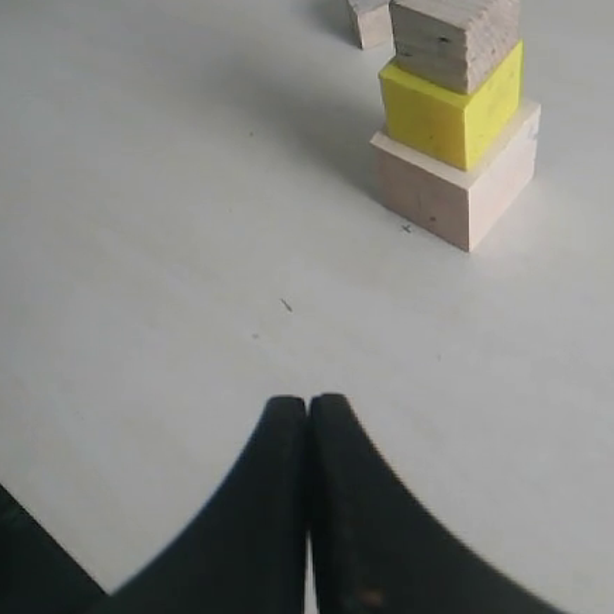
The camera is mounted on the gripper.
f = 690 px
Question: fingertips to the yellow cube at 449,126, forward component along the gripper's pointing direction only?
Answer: 0.309 metres

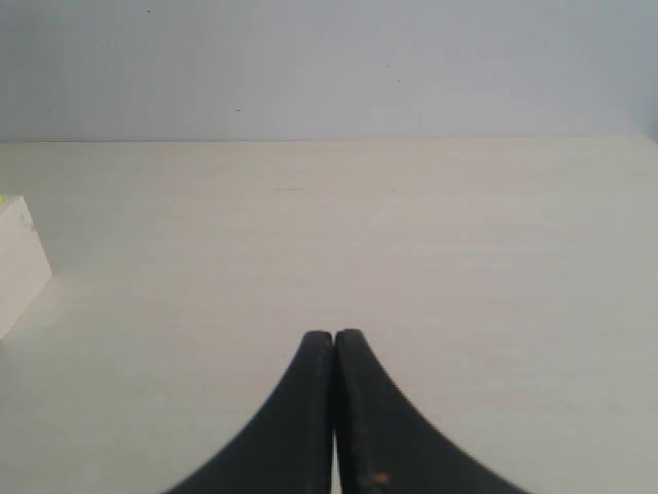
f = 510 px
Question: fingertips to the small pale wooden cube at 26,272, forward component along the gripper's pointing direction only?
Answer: 0.274 metres

